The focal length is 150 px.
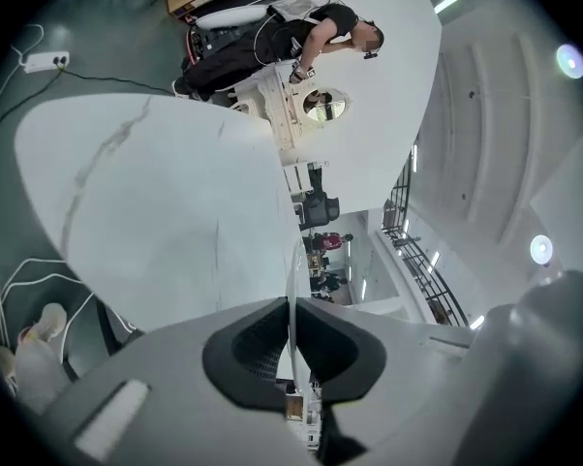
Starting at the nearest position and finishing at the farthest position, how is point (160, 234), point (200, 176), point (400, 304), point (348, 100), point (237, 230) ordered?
point (160, 234), point (200, 176), point (237, 230), point (348, 100), point (400, 304)

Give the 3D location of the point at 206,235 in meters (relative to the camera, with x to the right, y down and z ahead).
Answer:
(-0.090, 0.004, 0.144)

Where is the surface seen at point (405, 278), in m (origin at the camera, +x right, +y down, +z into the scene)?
(2.644, 1.083, 2.838)

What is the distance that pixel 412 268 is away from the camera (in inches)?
130.67

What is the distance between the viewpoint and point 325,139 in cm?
168.4

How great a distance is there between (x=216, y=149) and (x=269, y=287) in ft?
0.86

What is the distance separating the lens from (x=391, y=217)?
13.824ft

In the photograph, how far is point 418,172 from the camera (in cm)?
495.8

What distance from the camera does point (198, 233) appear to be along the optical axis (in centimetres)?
13.2

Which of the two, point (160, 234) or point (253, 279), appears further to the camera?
point (253, 279)

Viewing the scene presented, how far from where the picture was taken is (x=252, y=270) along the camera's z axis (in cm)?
23.2

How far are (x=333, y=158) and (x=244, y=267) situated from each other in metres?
2.06

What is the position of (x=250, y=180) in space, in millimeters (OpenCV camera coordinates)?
(-83, -106, 280)

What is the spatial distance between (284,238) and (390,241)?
4.51m

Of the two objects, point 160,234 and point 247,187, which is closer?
point 160,234

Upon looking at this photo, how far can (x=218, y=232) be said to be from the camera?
0.542ft

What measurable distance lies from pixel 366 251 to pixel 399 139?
390.0cm

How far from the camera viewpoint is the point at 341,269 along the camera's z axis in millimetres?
5427

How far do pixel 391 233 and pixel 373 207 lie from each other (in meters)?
2.98

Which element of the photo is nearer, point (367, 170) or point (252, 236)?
point (252, 236)

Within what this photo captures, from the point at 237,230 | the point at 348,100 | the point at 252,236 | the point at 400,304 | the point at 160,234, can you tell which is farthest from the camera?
the point at 400,304

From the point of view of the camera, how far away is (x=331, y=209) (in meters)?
1.77

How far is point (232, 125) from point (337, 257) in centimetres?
573.5
